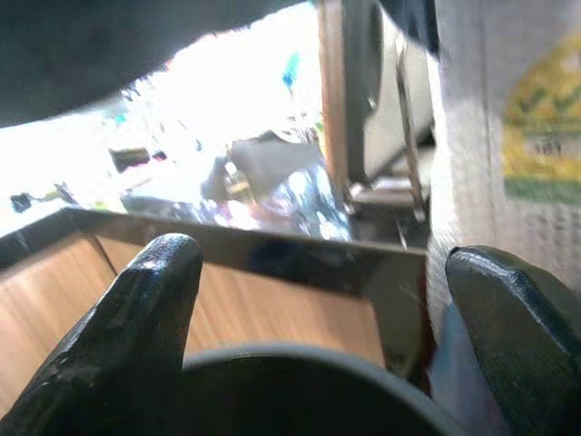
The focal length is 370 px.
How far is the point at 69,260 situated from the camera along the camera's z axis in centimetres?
98.7

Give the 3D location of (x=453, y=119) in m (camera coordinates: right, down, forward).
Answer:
(0.086, -0.053, 0.199)

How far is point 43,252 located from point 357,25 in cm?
97.2

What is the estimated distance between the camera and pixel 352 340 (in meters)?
0.551

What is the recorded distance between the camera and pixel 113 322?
6.2 cm

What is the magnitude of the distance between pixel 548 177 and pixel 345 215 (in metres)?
0.378

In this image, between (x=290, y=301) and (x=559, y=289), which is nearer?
(x=559, y=289)

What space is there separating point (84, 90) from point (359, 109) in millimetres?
309

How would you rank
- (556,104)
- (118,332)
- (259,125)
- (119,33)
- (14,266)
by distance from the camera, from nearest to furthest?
(118,332), (119,33), (556,104), (14,266), (259,125)

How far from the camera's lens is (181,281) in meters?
0.083

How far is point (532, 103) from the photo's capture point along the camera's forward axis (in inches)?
6.64

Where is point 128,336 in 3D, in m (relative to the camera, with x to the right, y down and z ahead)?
(-0.027, 0.020, 0.061)

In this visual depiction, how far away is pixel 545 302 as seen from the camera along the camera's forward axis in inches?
2.61

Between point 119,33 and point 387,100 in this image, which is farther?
point 387,100

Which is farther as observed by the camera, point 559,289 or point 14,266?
point 14,266

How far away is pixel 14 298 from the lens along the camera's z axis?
3.045ft

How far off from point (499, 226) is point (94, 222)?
980mm

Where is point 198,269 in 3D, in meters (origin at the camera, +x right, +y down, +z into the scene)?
(-0.025, 0.014, 0.097)

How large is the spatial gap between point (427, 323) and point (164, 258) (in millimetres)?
432

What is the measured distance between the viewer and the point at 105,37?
115 mm

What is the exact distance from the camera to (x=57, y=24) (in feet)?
0.357

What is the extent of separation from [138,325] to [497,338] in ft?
0.240

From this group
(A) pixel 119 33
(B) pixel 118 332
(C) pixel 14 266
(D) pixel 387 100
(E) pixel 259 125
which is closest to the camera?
(B) pixel 118 332
